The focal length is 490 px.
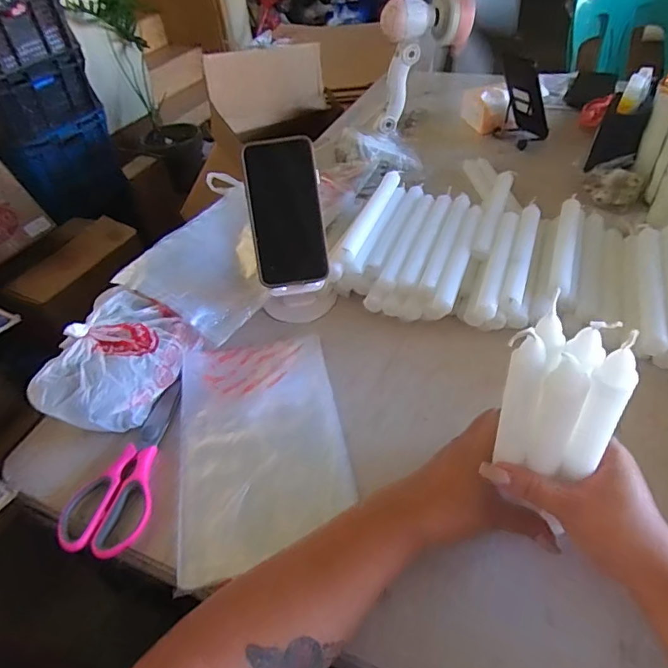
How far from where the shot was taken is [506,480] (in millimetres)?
337

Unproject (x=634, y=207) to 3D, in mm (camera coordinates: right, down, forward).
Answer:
(431, -182, 705)

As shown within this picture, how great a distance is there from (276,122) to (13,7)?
105.5 centimetres

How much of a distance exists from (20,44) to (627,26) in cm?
191.4

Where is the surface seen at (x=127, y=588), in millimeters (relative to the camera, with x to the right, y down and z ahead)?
(-420, 519, 1001)

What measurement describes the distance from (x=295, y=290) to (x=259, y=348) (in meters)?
0.078

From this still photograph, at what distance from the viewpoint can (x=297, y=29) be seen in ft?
6.923

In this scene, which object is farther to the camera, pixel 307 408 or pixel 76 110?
pixel 76 110

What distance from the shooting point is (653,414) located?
0.450 metres

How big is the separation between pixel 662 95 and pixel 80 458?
0.896m

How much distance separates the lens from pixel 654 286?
0.518 metres

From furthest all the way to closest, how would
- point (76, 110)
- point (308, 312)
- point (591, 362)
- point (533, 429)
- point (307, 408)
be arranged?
point (76, 110) > point (308, 312) > point (307, 408) > point (533, 429) > point (591, 362)

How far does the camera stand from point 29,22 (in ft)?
5.271

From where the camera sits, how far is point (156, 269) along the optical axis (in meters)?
0.568

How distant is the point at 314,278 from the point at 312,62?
1.022 metres

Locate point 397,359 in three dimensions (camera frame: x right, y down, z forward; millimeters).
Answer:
(72, 29, 555)

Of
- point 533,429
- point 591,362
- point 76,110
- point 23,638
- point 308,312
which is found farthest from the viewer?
point 76,110

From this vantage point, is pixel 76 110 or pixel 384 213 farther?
pixel 76 110

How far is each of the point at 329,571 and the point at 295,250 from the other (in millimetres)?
347

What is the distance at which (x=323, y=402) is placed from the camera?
0.506 meters

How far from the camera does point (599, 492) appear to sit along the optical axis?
321 millimetres

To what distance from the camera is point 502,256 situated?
565mm

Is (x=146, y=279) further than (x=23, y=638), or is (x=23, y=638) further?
(x=23, y=638)
